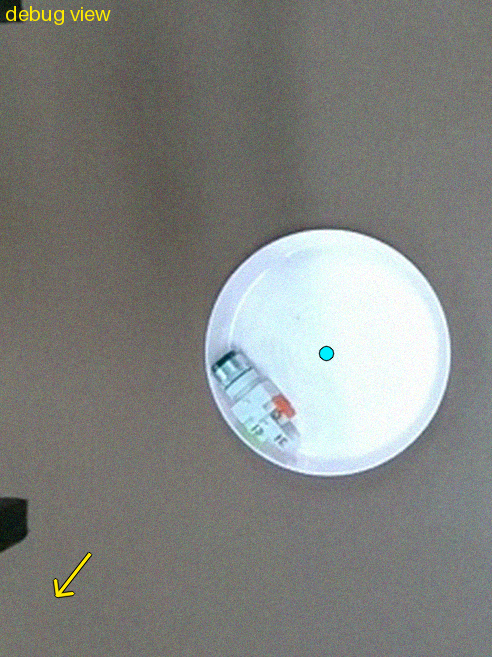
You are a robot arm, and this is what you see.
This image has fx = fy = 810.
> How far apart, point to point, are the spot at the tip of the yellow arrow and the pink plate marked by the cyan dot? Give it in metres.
0.296 m
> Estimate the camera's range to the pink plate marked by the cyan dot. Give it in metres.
0.610 m
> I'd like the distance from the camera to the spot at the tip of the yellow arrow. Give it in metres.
0.663 m
